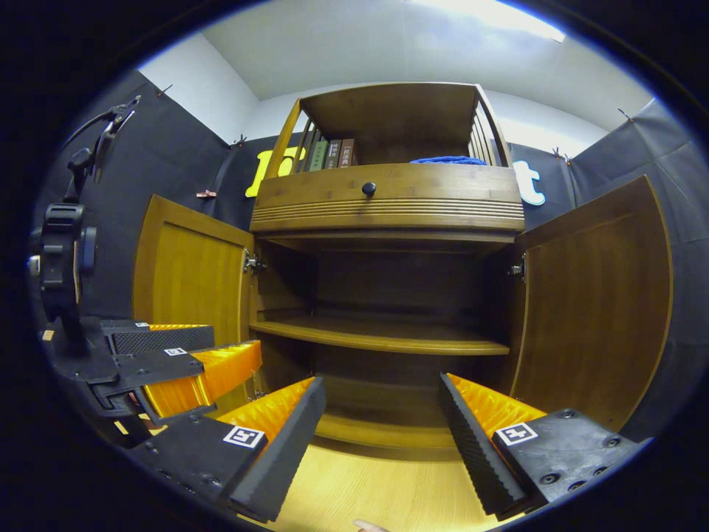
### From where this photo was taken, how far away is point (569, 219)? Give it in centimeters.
18.9 cm.

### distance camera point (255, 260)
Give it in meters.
0.470 m.

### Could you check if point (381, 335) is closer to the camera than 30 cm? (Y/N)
N.

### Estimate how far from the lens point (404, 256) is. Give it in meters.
0.712 m.

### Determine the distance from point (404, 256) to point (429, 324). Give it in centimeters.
24.5 cm.

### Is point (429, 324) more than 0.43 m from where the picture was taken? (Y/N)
Y.

